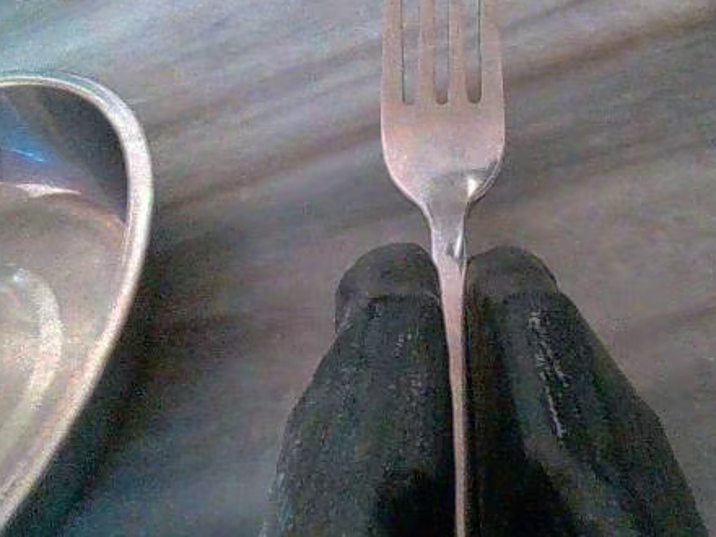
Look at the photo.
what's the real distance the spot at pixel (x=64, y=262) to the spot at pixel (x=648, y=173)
The distance is about 12.9 centimetres.
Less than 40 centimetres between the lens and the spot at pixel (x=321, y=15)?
Yes.
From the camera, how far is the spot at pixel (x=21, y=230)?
16.9 centimetres from the camera.
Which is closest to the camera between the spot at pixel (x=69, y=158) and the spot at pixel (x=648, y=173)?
The spot at pixel (x=648, y=173) is closer to the camera.
